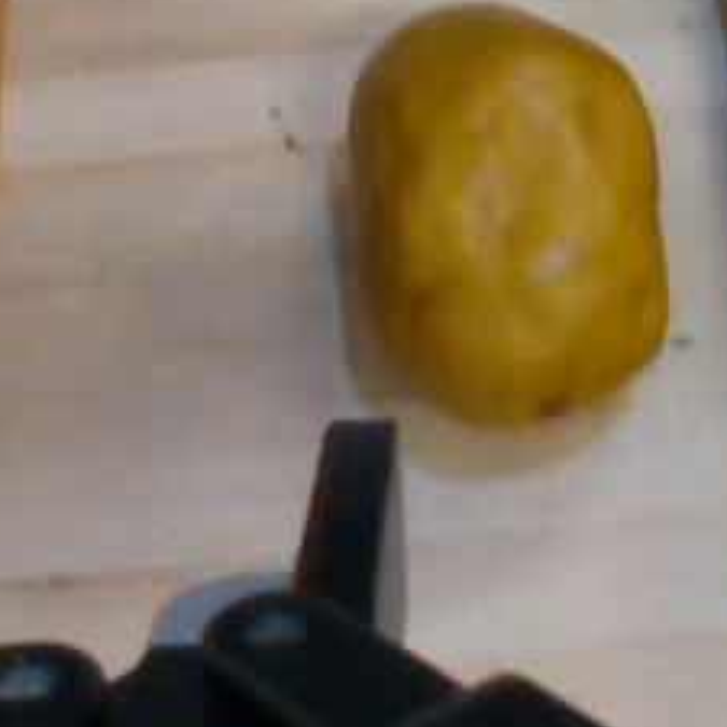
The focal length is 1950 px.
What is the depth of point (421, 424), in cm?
40.4
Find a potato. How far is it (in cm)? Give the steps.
Position in the image: (505, 211)
Endpoints: (488, 6), (525, 424)
Apparent size = √((525 - 488)² + (424 - 6)²) = 420 px
Physical size ≈ 8.6 cm
Depth = focal length · physical size / apparent size = 1950 · 8.6 / 420 = 39.9 cm
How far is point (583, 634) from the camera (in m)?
0.38
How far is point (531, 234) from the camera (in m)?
0.37
